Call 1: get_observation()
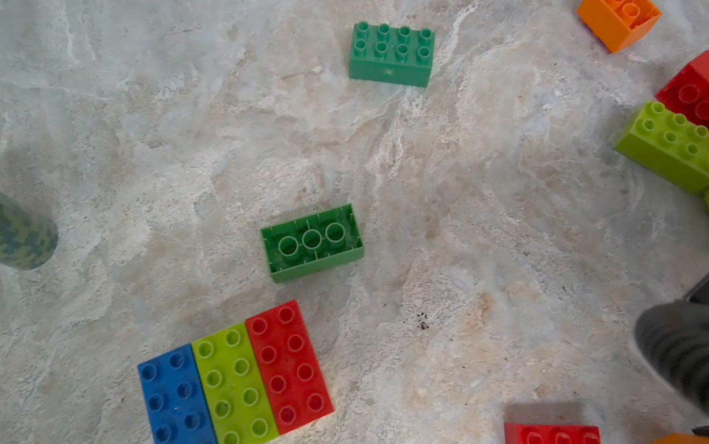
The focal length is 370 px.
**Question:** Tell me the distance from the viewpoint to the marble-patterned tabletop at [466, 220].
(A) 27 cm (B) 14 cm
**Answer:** (A)

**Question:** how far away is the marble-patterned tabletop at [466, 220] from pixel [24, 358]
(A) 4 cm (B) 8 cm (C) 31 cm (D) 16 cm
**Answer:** (C)

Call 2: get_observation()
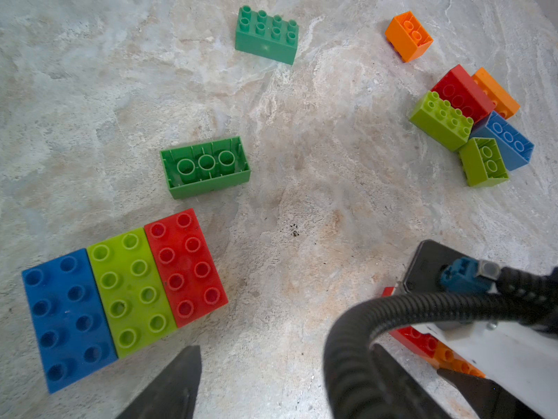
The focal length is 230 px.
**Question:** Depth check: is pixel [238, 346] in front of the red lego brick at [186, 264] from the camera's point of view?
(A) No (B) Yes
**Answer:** (A)

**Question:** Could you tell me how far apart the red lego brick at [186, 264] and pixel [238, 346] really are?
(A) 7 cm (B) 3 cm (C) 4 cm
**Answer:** (A)

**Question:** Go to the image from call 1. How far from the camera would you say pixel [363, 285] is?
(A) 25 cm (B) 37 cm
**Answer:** (A)

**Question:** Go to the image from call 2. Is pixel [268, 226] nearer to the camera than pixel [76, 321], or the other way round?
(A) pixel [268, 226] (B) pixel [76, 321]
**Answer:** (B)

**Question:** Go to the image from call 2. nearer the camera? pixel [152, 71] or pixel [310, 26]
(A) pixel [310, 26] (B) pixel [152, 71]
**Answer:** (B)

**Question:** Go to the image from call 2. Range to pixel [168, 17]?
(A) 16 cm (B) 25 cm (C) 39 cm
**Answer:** (B)

